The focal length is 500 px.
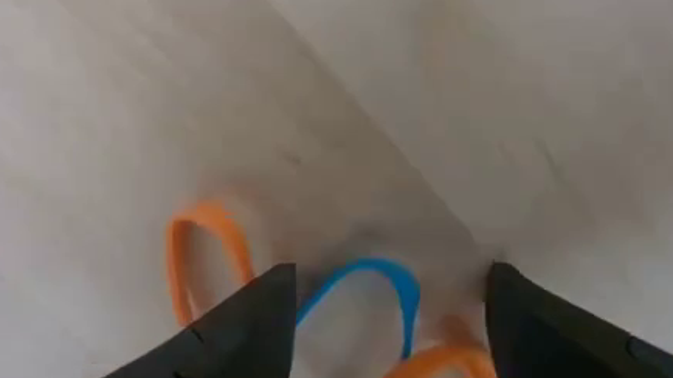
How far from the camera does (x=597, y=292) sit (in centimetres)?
10.1

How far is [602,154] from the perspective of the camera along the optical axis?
0.090 metres

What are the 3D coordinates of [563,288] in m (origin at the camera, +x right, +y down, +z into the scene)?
(0.047, 0.021, 0.102)

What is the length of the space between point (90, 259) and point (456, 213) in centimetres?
8.3

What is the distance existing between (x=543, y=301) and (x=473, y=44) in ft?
0.151

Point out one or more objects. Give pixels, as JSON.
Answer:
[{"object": "blue band", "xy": [369, 298]}, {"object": "orange band", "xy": [199, 267]}]

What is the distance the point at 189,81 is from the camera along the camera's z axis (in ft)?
0.314

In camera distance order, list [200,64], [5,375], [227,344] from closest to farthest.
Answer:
[227,344] < [200,64] < [5,375]

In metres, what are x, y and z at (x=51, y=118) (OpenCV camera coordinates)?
(-0.058, -0.014, 0.103)

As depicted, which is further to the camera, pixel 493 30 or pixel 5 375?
pixel 5 375

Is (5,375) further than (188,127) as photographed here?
Yes

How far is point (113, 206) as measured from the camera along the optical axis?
0.110 metres

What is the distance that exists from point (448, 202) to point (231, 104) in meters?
0.046

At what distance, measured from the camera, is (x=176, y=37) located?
9.3 cm

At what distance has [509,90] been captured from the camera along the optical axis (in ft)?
0.288

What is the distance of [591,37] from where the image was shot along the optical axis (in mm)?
82

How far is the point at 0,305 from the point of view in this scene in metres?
0.127
